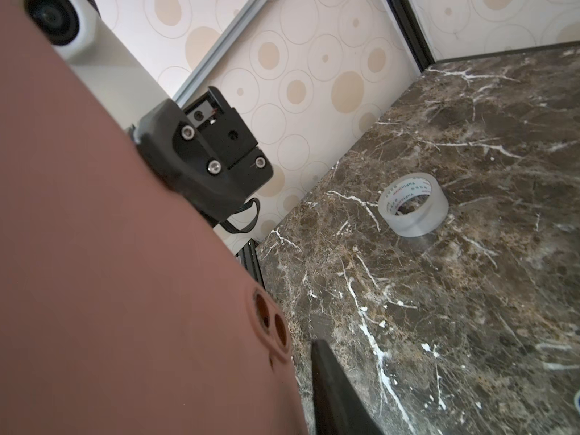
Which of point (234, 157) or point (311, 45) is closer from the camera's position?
point (234, 157)

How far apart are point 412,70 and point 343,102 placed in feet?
0.753

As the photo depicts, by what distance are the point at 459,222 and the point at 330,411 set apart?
40.9 cm

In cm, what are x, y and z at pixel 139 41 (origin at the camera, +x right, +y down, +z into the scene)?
(-35.3, -38.6, 54.2)

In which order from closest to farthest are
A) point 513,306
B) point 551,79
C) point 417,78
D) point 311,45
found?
point 513,306
point 551,79
point 311,45
point 417,78

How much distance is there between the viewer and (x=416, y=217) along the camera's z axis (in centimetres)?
40.0

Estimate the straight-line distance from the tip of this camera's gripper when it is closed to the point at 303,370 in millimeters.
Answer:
379

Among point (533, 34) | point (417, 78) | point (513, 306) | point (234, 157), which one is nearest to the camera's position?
point (234, 157)

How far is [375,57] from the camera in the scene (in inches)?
28.09

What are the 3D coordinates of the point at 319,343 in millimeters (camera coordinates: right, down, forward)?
(11, 44, 92)

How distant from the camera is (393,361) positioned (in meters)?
0.342

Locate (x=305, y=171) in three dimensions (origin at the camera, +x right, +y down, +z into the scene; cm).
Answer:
(4.8, -13.9, 79.3)

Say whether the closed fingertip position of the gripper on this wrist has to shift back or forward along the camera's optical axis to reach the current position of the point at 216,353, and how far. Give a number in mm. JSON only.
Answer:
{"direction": "back", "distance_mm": 38}

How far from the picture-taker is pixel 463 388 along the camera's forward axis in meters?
0.283

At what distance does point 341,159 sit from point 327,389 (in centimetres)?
70.5

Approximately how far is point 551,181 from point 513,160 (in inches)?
2.40

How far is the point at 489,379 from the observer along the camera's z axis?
0.274 meters

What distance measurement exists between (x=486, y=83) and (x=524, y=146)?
20.3cm

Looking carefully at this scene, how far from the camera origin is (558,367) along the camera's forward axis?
0.820ft

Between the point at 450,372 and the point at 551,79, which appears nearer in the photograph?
the point at 450,372

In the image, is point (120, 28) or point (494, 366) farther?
point (120, 28)

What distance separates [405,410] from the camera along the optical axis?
0.304 m

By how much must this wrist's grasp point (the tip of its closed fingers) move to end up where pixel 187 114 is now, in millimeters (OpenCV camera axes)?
(-59, -112, 56)

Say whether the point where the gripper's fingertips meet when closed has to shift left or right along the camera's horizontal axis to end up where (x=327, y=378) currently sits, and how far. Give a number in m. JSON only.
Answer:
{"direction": "right", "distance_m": 0.017}

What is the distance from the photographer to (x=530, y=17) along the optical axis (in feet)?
1.607

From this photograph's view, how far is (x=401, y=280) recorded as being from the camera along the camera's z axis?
0.399m

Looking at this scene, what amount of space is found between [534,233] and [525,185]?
0.249ft
